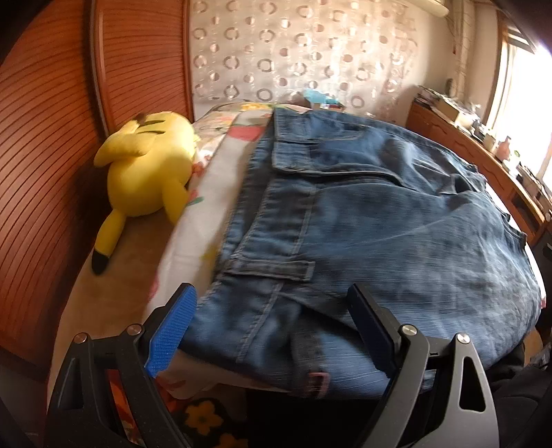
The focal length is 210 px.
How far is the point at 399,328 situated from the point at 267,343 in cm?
6.8

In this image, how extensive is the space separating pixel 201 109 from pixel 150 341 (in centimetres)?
232.3

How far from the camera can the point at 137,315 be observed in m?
0.312

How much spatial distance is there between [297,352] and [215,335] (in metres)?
0.046

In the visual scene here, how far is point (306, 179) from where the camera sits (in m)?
0.192

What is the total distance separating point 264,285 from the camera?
0.419 feet

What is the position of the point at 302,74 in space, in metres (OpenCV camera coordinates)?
(0.302, -1.500, 1.608)

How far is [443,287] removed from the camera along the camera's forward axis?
4.71 inches

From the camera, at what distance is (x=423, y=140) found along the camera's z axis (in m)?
0.356

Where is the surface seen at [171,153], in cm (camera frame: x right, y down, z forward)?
(-23.6, -19.0, 44.9)

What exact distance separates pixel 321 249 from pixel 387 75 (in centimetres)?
232.0

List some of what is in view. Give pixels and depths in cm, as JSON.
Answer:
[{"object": "pants", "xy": [380, 220], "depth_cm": 16.3}]

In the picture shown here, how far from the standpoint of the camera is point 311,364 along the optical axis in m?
0.091

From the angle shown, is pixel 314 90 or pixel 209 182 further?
pixel 314 90

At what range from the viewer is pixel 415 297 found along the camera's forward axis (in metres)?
0.116

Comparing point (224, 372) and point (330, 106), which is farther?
point (330, 106)

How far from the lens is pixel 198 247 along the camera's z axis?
16.0cm

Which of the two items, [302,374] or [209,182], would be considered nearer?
[302,374]
